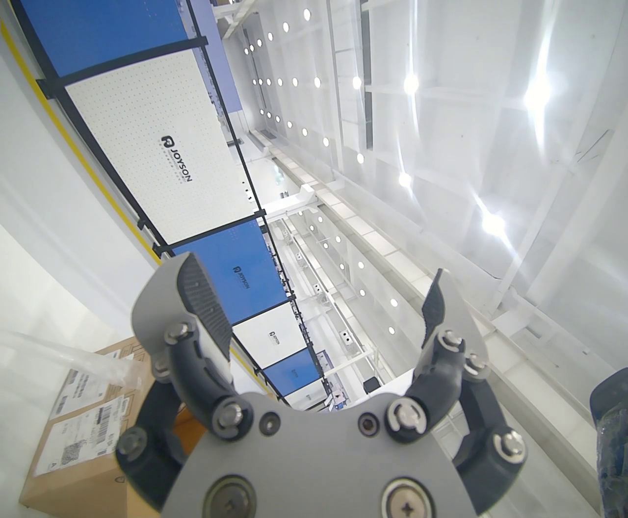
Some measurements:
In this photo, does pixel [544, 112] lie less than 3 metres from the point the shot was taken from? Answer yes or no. No
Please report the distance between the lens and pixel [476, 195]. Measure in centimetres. 641.7 centimetres
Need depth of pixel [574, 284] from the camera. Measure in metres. 4.891 metres
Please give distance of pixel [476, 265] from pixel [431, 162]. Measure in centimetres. 354.6 centimetres
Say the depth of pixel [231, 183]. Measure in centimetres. 234.3 centimetres
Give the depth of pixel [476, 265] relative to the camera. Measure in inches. 289.7 inches
